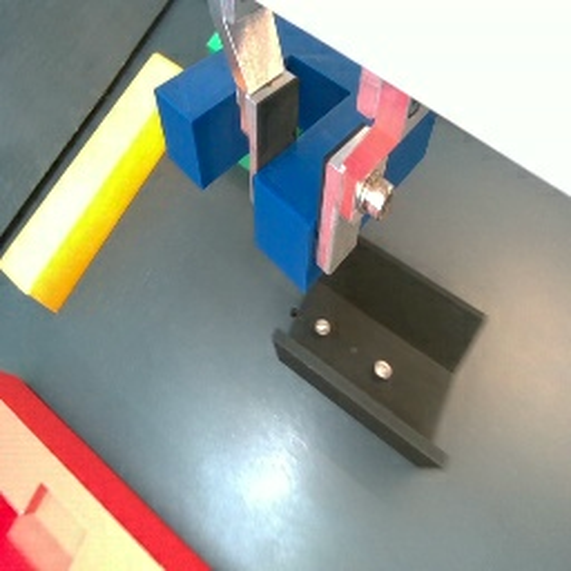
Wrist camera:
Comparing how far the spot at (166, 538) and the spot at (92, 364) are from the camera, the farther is the spot at (92, 364).
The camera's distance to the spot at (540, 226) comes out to 29 cm.
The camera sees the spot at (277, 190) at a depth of 14 cm.
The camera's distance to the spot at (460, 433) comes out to 25 cm.
